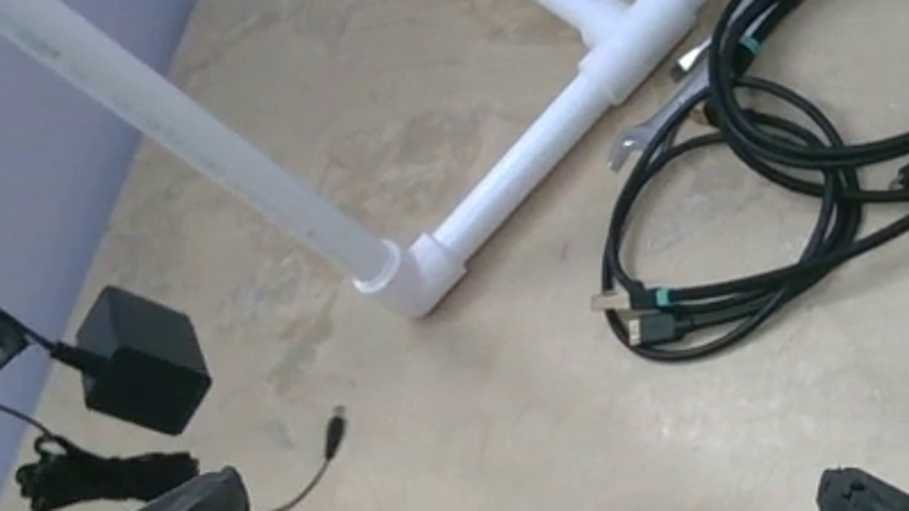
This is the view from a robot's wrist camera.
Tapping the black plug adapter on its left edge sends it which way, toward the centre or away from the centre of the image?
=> Toward the centre
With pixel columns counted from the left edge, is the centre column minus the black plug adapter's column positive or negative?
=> Positive
